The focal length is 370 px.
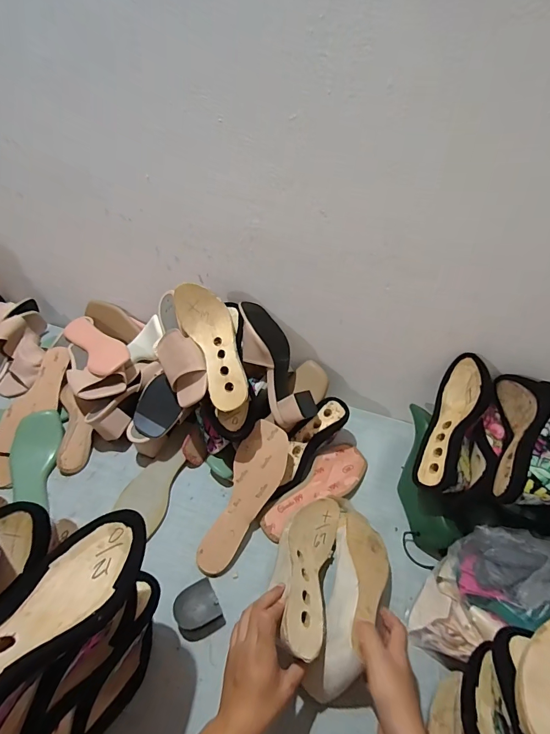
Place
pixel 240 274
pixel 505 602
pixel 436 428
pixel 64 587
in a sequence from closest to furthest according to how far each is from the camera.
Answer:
pixel 64 587, pixel 505 602, pixel 436 428, pixel 240 274

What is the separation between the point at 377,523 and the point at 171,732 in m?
0.381

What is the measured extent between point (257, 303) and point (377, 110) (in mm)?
350

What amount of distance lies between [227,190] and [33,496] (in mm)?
605

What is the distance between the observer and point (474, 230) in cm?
56.3

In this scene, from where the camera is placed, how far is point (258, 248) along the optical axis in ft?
2.107

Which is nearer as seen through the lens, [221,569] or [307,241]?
[221,569]

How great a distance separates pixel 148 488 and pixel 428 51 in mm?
729

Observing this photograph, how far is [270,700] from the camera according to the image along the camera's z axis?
0.380 meters

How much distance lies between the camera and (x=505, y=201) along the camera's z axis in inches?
21.29

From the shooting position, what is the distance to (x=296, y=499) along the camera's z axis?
62.4 cm

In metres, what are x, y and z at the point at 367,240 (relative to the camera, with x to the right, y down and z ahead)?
(0.145, -0.200, 0.589)

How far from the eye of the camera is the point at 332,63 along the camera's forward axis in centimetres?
45.1

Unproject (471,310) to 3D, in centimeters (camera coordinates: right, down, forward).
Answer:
(32.1, -9.3, 61.2)

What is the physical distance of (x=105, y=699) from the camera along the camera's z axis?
0.417 meters

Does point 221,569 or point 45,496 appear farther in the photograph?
point 45,496

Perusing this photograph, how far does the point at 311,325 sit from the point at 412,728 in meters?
0.543

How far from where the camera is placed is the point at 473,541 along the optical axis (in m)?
0.505

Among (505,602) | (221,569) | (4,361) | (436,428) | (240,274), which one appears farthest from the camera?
(4,361)

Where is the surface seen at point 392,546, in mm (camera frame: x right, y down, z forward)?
(188, 286, 595)

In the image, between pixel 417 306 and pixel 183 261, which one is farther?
pixel 183 261

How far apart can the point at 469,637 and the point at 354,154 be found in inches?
25.05

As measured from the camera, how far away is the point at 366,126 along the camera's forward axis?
0.487m
